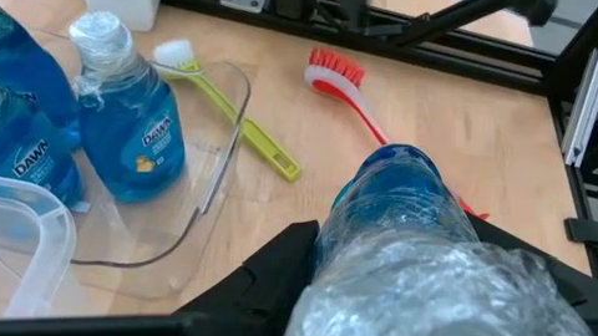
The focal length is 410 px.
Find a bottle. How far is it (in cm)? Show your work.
Position in the image: (131, 131)
Edge pixels: (79, 112), (173, 97)
Size in the image = sqrt((173 - 79)^2 + (112 - 97)^2) = 95 px
Actual size: about 6.2 cm
Depth = focal length * actual size / size in the image = 410 * 6.2 / 95 = 26.8 cm
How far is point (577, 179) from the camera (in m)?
0.462
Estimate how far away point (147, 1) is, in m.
0.423
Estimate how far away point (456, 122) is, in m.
0.475
